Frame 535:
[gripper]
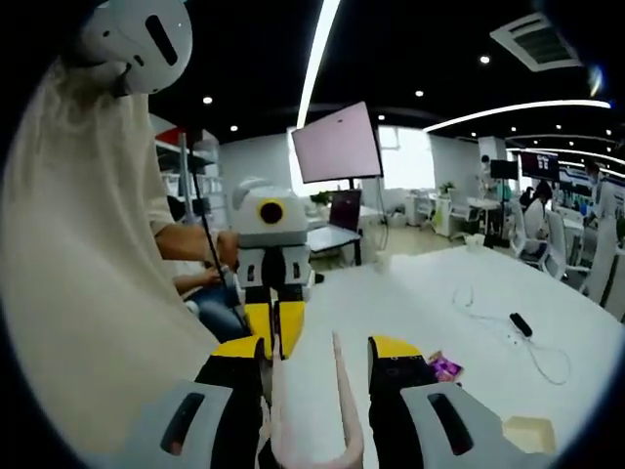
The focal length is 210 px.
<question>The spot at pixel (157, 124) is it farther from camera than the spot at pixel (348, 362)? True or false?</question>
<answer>true</answer>
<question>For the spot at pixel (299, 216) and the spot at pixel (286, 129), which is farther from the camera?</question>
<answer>The spot at pixel (286, 129), I'd say.</answer>
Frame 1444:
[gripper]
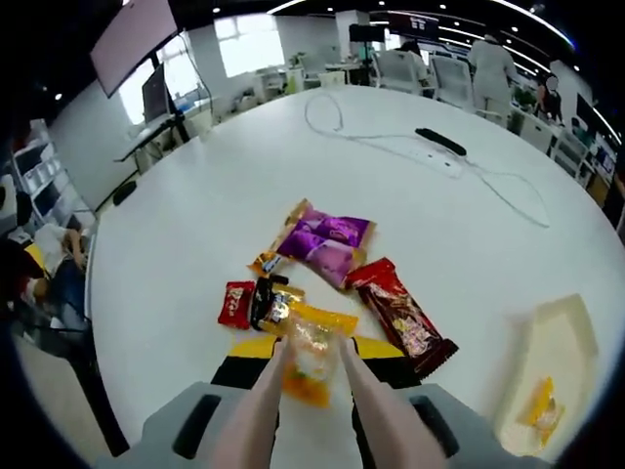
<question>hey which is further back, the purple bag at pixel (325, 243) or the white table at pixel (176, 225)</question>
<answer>The white table sits farther back.</answer>
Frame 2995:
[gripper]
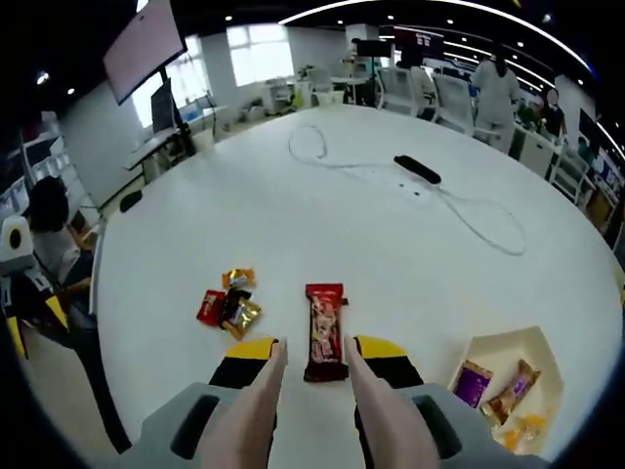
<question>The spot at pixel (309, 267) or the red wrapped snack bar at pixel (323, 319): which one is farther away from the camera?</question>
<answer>The spot at pixel (309, 267).</answer>
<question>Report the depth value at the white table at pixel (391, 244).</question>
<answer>About 26 centimetres from the camera.</answer>
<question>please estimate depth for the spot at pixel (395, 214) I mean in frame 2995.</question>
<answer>Roughly 29 centimetres.</answer>
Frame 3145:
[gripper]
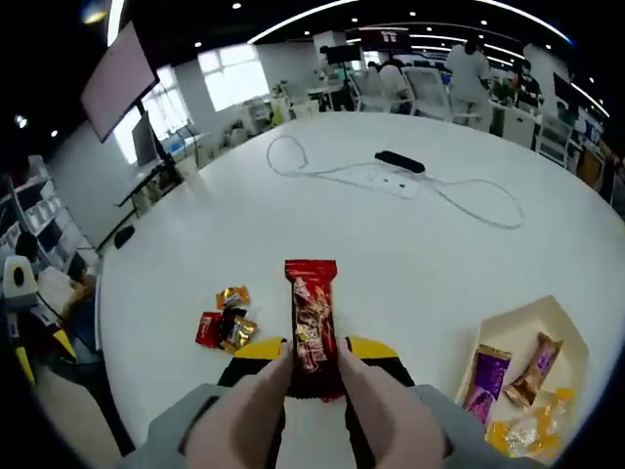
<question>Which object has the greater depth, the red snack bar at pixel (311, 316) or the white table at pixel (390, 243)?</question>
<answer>The white table is deeper.</answer>
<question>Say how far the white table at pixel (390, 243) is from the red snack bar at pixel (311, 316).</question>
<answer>Around 16 centimetres.</answer>
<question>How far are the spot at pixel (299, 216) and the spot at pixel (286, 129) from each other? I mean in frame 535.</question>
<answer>Looks like 479 centimetres.</answer>
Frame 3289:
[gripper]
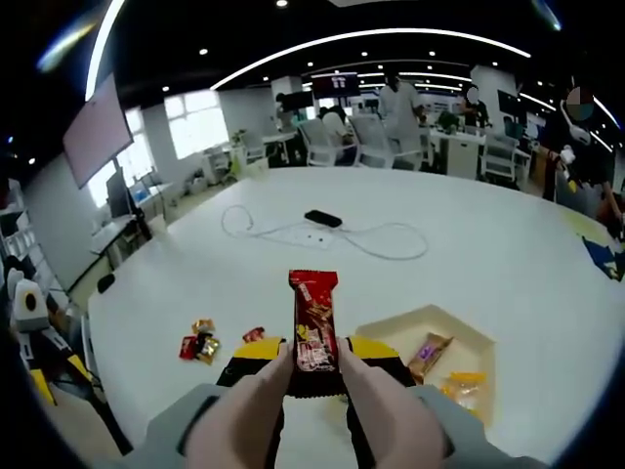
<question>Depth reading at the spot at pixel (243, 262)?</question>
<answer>The depth is 45 centimetres.</answer>
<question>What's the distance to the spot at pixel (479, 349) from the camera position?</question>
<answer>It's about 18 centimetres away.</answer>
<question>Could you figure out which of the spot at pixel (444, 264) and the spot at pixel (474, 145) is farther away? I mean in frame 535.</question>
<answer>The spot at pixel (474, 145) sits farther back.</answer>
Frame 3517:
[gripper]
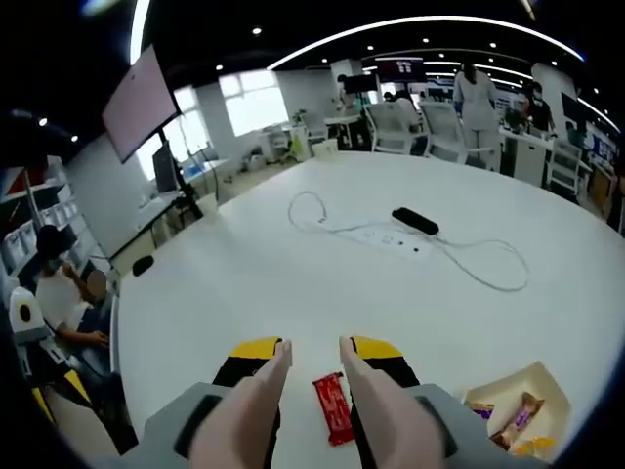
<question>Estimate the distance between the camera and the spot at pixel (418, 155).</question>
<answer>Approximately 162 centimetres.</answer>
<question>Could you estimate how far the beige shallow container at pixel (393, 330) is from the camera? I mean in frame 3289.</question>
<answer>I'd estimate 25 centimetres.</answer>
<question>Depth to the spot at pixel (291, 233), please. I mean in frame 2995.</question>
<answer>29 centimetres, roughly.</answer>
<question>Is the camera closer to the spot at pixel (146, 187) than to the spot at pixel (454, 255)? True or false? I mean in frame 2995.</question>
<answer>false</answer>
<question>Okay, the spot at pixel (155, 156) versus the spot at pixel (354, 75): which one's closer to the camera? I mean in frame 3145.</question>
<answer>Pretty sure it's the spot at pixel (155, 156).</answer>
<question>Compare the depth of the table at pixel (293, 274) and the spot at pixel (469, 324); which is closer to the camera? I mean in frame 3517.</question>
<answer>I'd say the spot at pixel (469, 324).</answer>
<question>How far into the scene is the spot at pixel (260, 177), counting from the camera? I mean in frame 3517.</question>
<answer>391 centimetres, roughly.</answer>
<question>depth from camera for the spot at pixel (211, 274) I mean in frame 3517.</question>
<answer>Estimated at 42 centimetres.</answer>
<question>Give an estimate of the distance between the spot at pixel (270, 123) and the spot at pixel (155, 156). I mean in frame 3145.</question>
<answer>Around 396 centimetres, point to point.</answer>
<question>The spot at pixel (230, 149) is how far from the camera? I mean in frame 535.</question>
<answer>I'd estimate 432 centimetres.</answer>
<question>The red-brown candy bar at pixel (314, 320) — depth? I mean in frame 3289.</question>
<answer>Its depth is about 12 centimetres.</answer>
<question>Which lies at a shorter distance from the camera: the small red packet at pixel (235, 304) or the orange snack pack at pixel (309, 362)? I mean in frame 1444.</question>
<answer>That's the orange snack pack.</answer>
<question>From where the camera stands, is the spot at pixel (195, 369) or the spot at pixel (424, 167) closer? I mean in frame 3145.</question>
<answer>Going with the spot at pixel (195, 369).</answer>
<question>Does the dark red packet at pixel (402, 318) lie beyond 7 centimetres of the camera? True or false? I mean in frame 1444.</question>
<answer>true</answer>
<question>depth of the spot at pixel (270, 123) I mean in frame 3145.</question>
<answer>Close to 387 centimetres.</answer>
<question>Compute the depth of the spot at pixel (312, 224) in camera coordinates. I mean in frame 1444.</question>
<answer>That's 20 centimetres.</answer>
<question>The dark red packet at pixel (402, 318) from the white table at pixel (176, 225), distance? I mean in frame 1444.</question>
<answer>That's roughly 31 centimetres.</answer>
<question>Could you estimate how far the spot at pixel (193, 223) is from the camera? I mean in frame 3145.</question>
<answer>39 centimetres from the camera.</answer>
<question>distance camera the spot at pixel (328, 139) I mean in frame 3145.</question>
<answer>Looks like 57 centimetres.</answer>
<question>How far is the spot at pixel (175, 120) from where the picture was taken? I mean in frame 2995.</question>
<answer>The camera is 58 centimetres from the spot at pixel (175, 120).</answer>
